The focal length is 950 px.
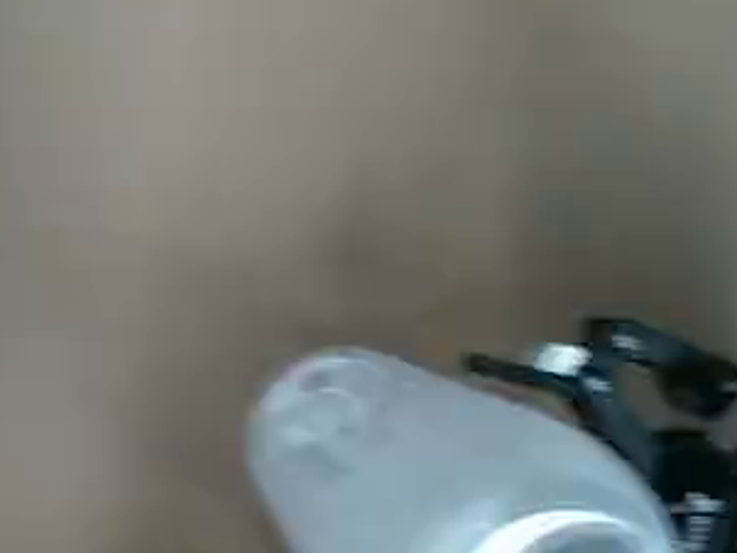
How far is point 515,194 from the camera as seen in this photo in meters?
0.471

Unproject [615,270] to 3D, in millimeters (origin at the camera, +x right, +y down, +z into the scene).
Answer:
(120, -1, 485)

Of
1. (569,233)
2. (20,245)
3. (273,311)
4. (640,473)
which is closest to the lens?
(640,473)

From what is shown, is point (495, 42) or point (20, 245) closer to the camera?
point (20, 245)

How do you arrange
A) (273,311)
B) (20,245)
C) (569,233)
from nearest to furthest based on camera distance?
(20,245) < (273,311) < (569,233)

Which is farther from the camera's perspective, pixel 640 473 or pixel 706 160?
pixel 706 160

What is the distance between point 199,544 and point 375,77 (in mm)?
232

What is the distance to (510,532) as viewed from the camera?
0.813ft

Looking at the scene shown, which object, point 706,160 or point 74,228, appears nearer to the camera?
point 74,228

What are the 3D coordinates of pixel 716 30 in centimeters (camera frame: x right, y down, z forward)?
(16.6, -11.7, 49.5)

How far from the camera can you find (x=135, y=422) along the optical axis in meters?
0.425

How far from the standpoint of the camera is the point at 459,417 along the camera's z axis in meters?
0.306

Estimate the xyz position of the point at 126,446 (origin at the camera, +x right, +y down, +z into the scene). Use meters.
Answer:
(-0.112, 0.078, 0.424)

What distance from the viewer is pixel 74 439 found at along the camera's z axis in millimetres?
418

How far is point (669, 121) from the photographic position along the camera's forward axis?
0.490m

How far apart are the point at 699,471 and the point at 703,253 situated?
0.484 ft

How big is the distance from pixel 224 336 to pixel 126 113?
0.355 ft

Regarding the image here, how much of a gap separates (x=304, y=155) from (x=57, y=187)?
4.42 inches

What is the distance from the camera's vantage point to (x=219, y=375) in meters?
0.435

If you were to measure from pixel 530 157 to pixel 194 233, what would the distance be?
0.164 m

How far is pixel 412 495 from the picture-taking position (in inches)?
10.91

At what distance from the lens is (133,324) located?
1.392 ft
